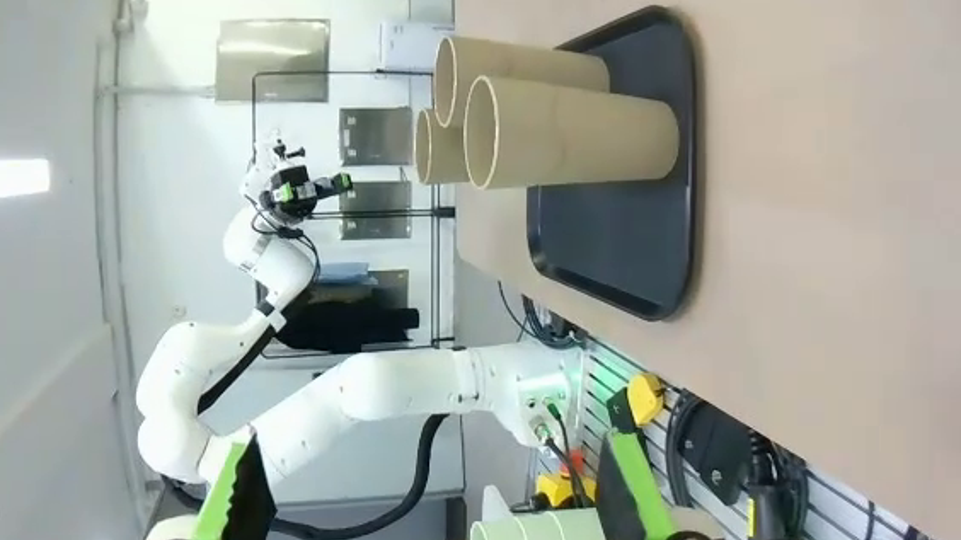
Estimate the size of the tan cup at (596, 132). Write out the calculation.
Real size: about 17.2 cm
Edge pixels: (464, 132), (677, 132)
Apparent size = 677 - 464 = 213 px
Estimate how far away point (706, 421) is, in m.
0.632
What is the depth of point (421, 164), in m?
0.666
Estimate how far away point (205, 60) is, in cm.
396.8
